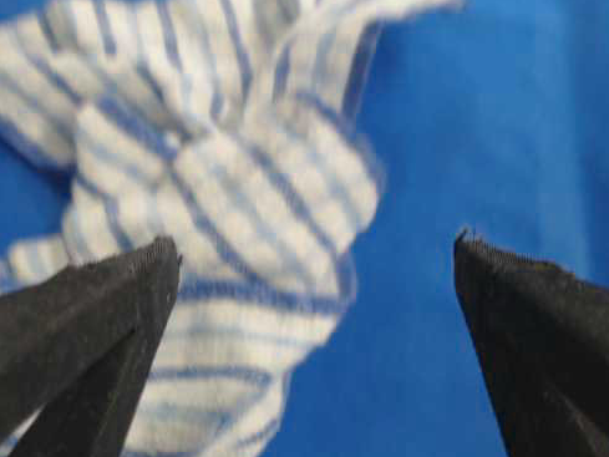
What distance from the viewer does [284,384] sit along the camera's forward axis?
0.26 meters

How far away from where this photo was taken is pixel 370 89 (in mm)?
340

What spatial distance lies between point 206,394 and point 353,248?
86 mm

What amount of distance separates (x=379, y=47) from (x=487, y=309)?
0.759ft

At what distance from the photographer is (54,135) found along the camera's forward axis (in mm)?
308

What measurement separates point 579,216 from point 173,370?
0.17 metres

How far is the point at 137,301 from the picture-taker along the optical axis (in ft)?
0.46

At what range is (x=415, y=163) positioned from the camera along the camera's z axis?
12.67 inches

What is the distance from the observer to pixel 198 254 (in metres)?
0.27

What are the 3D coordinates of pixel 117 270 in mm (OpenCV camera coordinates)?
(-32, 7, 137)

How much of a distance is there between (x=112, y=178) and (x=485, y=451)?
162mm

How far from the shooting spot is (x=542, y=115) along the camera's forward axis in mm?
335

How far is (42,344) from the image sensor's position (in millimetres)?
104

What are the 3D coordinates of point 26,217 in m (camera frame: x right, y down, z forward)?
(-0.106, -0.004, 0.302)

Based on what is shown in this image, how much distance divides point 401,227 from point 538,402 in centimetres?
17.8

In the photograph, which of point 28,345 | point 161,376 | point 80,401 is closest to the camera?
point 28,345

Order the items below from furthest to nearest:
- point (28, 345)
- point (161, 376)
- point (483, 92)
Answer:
point (483, 92), point (161, 376), point (28, 345)

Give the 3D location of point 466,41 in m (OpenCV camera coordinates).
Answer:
(0.072, -0.083, 0.353)

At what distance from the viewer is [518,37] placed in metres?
0.35

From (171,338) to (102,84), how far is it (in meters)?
0.11

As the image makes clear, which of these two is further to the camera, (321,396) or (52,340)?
(321,396)

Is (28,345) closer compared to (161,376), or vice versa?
(28,345)

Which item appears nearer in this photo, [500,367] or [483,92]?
[500,367]
